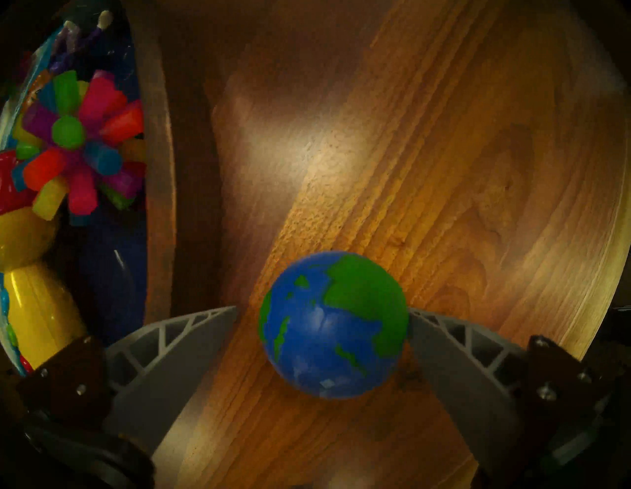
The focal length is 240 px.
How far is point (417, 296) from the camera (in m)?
0.138
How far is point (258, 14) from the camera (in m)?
0.123
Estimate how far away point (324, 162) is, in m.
0.132
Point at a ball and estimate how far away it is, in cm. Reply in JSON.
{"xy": [334, 313], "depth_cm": 7.7}
